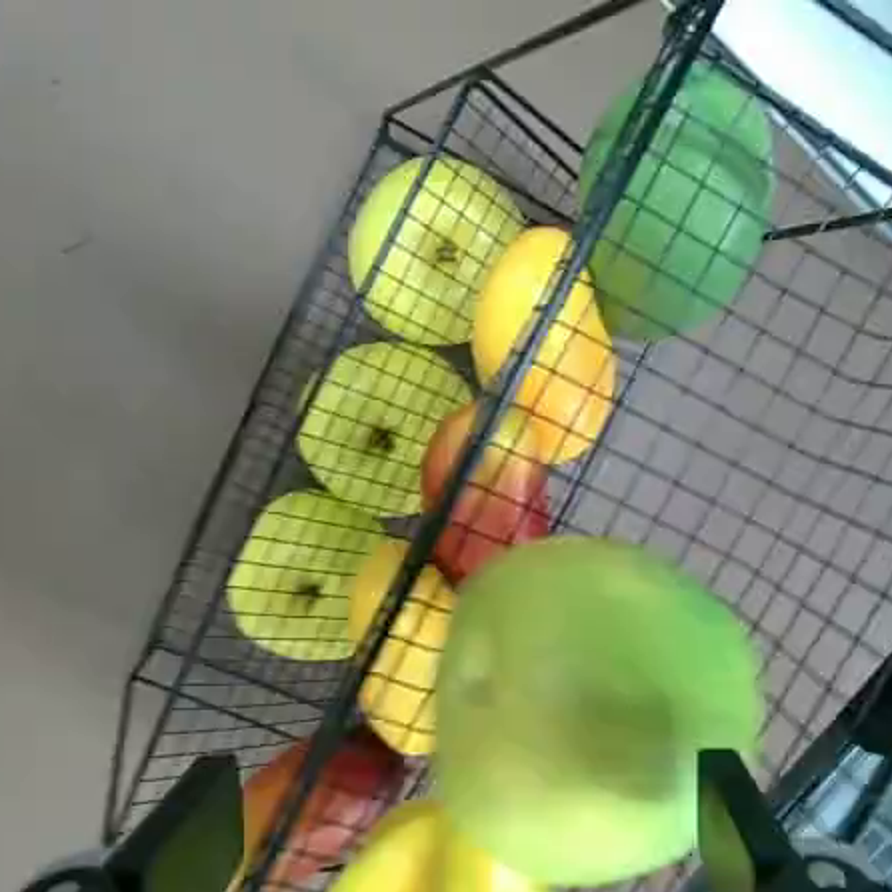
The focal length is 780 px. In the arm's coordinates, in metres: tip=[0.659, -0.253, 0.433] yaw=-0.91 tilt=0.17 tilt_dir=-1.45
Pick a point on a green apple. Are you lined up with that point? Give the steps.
Green apple: at (597, 701)
Spot straight below the gripper: (467, 706)
Gap right in the image ≈ 0.026 m
Gap up in the image ≈ 0.006 m
Image right, in the arm's axes = (cos(yaw), sin(yaw)) = (cos(-0.91), sin(-0.91)) = (0.614, -0.790)
Image up, in the arm's axes = (-sin(yaw), cos(yaw)) = (0.790, 0.614)
Move = gap right × image right + gap up × image up = 0.026 × (0.614, -0.790) + 0.006 × (0.790, 0.614) = (0.021, -0.017) m
New position = tip + move = (0.659, -0.253) + (0.021, -0.017) = (0.680, -0.270) m
Length of the move = √(0.021² + (-0.017)²) = 0.027 m
Lined up (within 0.02 m)? 0.027 ≥ 0.02, so no
